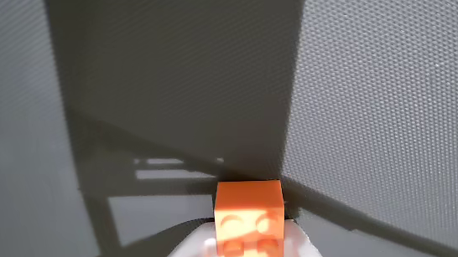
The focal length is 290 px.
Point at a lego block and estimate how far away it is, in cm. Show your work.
Location: (248, 249)
Opposite edges: (217, 243), (283, 240)
Apparent size = √((283 - 217)² + (243 - 240)²) = 66 px
Real size ≈ 1.9 cm
Depth = focal length × real size / apparent size = 290 × 1.9 / 66 = 8.3 cm
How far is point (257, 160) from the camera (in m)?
0.087
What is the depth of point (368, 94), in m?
0.078
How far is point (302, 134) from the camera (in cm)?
8.3
